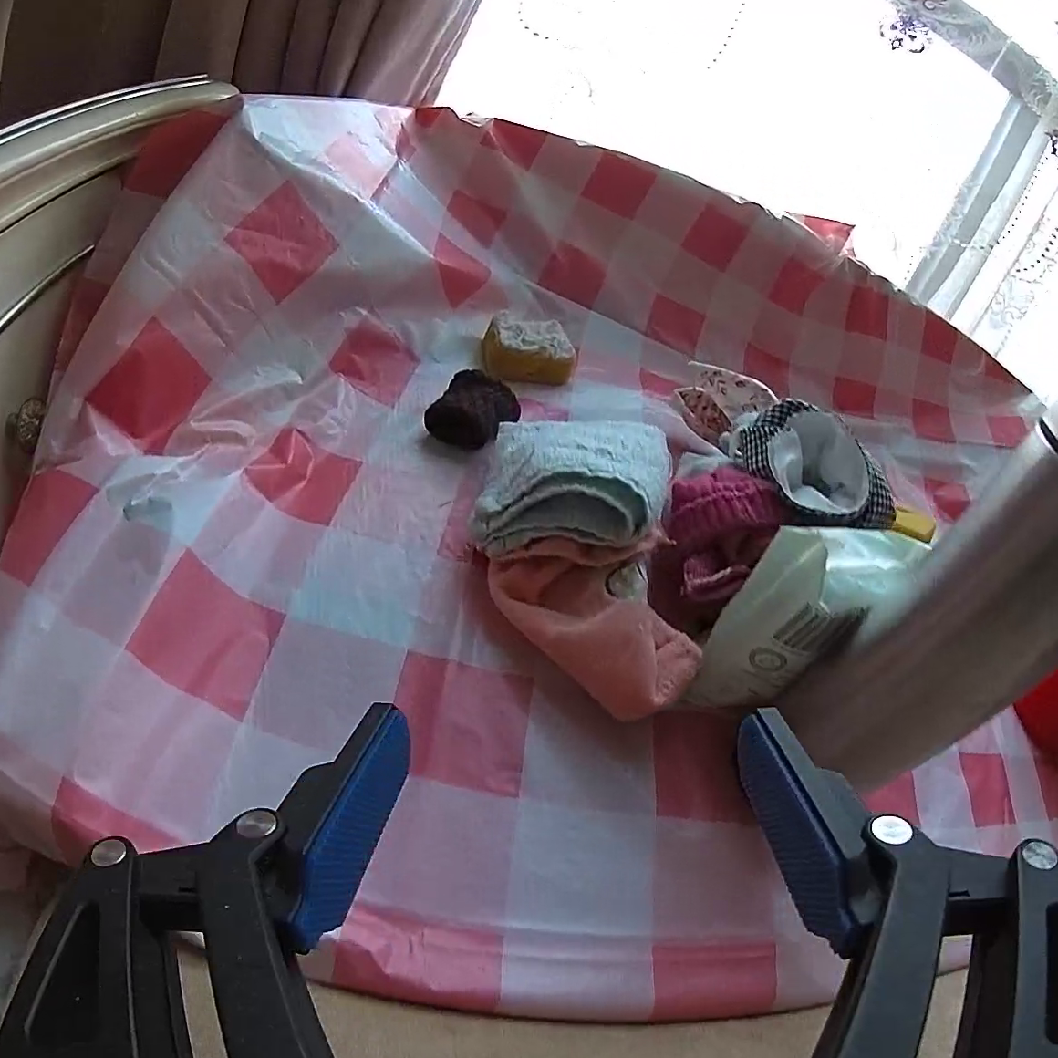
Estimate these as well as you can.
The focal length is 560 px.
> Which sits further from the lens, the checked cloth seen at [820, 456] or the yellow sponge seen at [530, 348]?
The yellow sponge.
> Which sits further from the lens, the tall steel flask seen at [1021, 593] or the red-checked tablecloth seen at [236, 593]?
The red-checked tablecloth.
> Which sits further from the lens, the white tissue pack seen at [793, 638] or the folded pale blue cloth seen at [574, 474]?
The folded pale blue cloth.
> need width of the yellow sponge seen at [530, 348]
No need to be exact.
Roughly 7 centimeters.
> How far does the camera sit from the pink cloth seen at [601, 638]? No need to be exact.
Roughly 23 centimeters.
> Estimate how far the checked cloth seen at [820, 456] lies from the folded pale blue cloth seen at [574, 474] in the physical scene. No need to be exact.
Roughly 13 centimeters.
